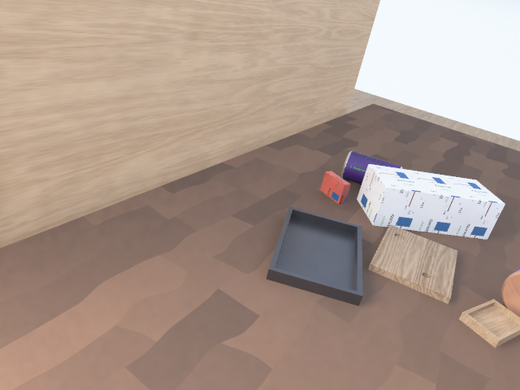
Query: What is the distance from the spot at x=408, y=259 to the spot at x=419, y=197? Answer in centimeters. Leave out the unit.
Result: 14.6
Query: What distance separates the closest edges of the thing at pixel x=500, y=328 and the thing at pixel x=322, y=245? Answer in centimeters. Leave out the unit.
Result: 14.6
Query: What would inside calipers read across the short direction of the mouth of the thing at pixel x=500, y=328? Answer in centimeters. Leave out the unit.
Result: 4.7
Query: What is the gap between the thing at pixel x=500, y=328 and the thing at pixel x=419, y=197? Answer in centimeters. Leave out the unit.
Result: 20.6
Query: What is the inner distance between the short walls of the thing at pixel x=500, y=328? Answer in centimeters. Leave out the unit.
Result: 7.3
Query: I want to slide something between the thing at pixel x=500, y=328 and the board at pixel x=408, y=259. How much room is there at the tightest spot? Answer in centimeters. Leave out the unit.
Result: 2.9
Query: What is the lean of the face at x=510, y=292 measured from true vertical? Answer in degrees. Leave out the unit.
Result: 0
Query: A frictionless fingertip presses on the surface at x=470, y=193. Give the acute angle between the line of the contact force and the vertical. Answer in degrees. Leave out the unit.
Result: 0
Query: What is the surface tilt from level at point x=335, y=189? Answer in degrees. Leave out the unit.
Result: 90
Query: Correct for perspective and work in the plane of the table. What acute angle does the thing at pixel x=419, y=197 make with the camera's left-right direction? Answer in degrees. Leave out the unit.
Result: 6
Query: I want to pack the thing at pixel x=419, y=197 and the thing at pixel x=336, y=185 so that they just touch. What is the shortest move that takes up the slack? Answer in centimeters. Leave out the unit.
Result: 3.5
